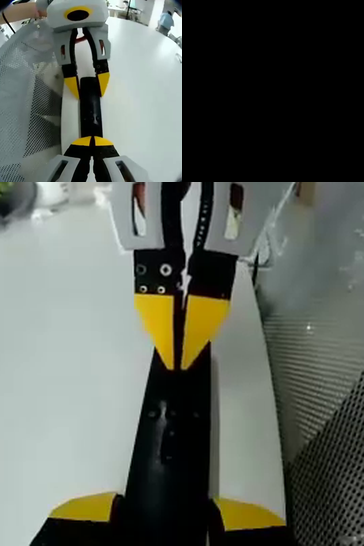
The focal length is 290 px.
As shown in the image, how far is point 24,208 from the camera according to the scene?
1.527 ft

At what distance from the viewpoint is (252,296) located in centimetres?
26.5

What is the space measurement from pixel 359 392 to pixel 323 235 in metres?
0.140

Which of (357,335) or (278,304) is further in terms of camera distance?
(278,304)

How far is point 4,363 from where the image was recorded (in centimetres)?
18.9

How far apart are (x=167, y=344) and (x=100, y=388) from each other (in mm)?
56

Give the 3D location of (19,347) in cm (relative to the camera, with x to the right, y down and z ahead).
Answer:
(-12.9, -1.2, 20.2)

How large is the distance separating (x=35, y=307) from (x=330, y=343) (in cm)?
25.4

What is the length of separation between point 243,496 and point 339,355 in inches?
4.42

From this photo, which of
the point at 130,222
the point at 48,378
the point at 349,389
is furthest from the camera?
the point at 48,378

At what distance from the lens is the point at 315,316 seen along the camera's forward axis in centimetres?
20.3

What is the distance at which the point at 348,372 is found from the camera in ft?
0.539

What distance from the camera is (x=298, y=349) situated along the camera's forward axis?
0.208 meters

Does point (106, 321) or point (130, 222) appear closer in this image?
point (130, 222)

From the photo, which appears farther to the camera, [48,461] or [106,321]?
[106,321]

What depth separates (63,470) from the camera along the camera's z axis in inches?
5.43

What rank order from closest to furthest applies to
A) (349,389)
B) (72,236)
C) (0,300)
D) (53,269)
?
(349,389) → (0,300) → (53,269) → (72,236)

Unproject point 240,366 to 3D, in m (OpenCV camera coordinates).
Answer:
(0.041, 0.002, 0.199)

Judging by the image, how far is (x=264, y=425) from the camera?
0.166 metres

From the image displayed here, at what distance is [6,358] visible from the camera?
19.3 cm

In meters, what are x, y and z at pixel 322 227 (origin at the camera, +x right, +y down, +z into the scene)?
(0.126, -0.118, 0.209)

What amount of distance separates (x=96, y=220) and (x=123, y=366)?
13.79 inches

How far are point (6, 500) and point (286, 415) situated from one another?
18.5 cm
